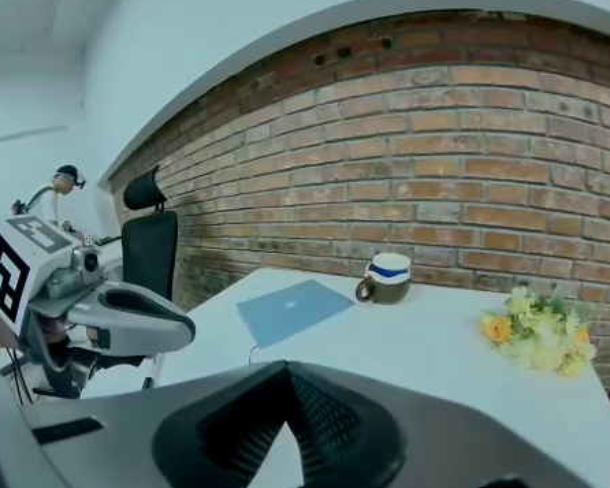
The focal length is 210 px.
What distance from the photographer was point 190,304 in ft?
4.30

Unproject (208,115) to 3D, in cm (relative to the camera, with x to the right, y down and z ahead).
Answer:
(-40.4, -56.4, 77.1)

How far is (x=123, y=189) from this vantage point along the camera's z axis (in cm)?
145.7

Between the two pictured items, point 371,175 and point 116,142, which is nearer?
point 371,175

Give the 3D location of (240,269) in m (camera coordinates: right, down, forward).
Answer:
(-0.304, 0.120, 0.932)

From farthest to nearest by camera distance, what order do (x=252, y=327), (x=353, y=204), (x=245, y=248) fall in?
(x=245, y=248) → (x=353, y=204) → (x=252, y=327)

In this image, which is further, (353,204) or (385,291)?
(353,204)

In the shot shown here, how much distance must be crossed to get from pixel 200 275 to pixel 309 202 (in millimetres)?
846

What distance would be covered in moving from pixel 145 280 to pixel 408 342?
3.247ft

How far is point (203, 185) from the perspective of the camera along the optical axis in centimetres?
90.3

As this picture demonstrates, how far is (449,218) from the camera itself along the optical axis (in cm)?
48.9

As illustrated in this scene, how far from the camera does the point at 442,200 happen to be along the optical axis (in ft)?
1.60

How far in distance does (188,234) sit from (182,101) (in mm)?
682

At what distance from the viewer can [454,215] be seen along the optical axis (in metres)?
0.48

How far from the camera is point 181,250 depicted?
116.5 centimetres

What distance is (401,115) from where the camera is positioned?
0.48 metres

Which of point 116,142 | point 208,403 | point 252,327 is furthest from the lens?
point 116,142

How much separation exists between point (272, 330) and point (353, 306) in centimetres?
17.4

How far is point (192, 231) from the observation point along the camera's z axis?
1.05m

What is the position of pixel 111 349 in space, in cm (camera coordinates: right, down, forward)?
(-14.9, 7.9, 10.9)

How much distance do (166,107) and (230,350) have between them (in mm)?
985

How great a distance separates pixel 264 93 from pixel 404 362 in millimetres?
836

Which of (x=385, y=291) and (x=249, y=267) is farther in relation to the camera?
(x=249, y=267)
